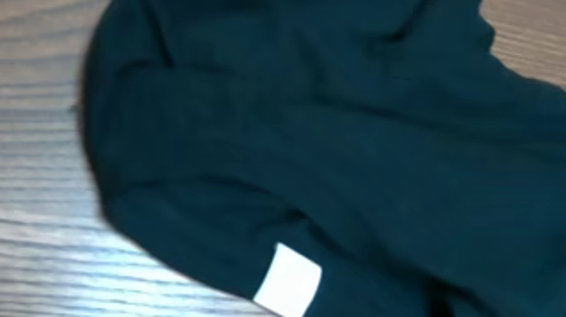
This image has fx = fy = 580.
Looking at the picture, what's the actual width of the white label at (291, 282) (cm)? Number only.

2.7

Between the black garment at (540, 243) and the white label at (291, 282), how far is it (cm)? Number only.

16.5

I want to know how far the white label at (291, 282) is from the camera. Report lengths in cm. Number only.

29.8

